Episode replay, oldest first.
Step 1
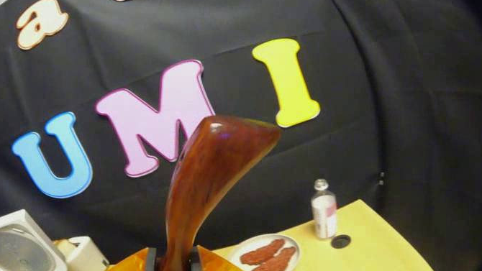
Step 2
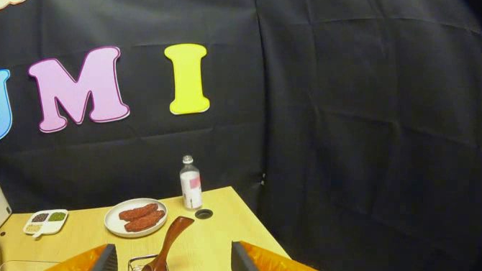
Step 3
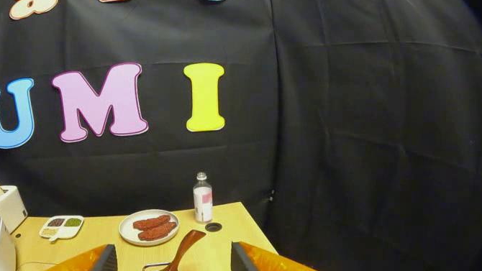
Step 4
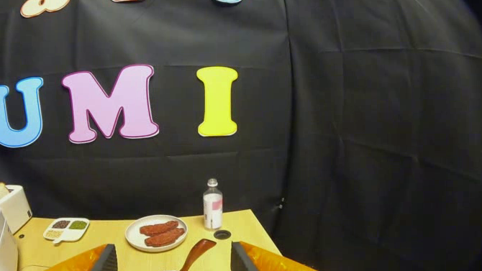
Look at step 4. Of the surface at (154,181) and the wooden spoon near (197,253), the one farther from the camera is the surface at (154,181).
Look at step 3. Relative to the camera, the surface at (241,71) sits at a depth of 950 mm.
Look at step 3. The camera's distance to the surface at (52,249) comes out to 450 mm.
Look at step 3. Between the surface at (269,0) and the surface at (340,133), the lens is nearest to the surface at (340,133).
